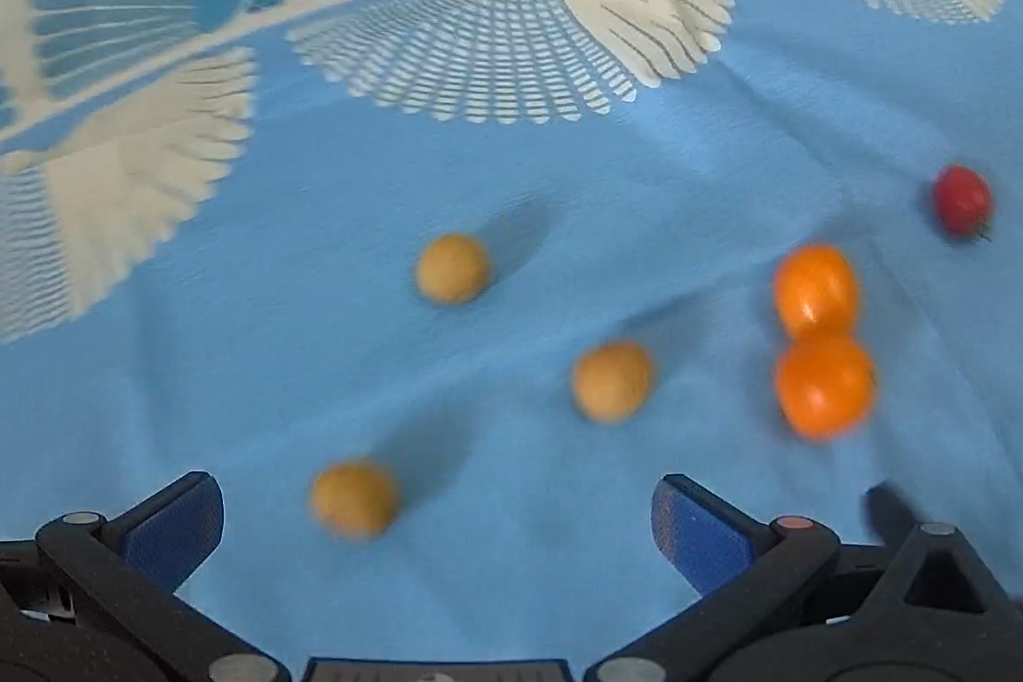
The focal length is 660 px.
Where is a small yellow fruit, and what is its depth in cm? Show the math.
Position in the image: (452, 273)
Opposite edges: (416, 269), (489, 269)
Size in the image = 489 - 416 = 73 px
Physical size ~ 2.7 cm
Distance from the camera = focal length * physical size / size in the image = 660 * 2.7 / 73 = 24.4 cm
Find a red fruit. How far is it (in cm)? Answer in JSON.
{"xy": [960, 193], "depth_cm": 22.2}
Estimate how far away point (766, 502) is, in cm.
19.6
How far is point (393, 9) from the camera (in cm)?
34.9
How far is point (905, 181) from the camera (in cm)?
24.8
